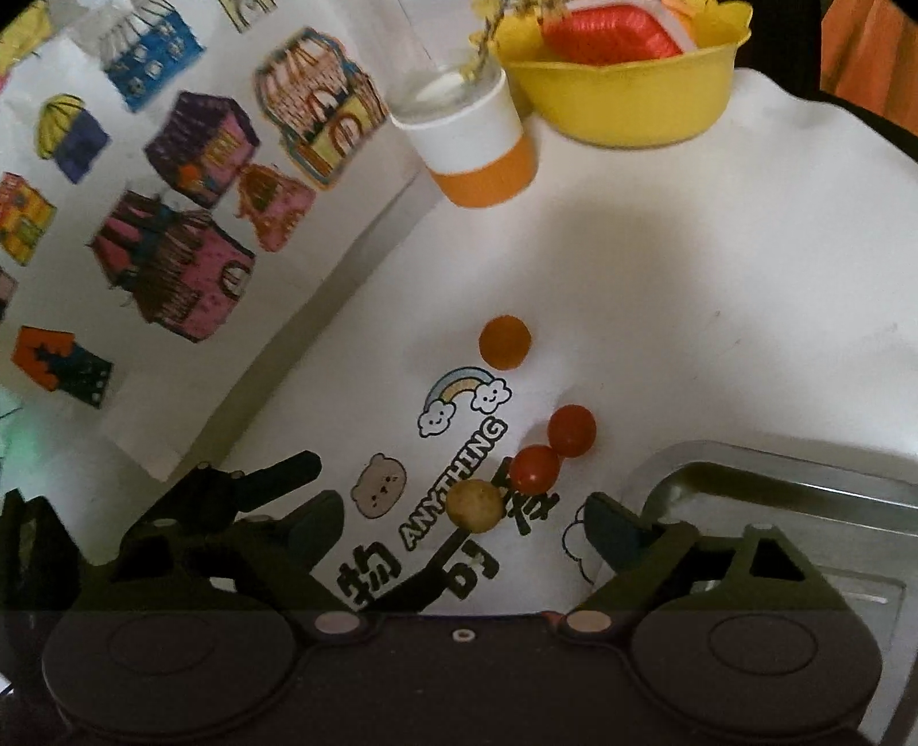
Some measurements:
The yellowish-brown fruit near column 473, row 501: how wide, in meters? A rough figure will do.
I'd say 0.03 meters.

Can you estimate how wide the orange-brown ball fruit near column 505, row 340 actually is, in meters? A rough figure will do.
0.03 meters

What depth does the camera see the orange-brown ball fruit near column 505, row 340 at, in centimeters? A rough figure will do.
Looks like 23 centimeters.

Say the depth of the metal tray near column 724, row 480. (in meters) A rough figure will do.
It's roughly 0.17 meters from the lens.

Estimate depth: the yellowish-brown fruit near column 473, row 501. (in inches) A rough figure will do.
About 8 inches.

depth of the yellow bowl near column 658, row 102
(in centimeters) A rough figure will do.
Around 21 centimeters.

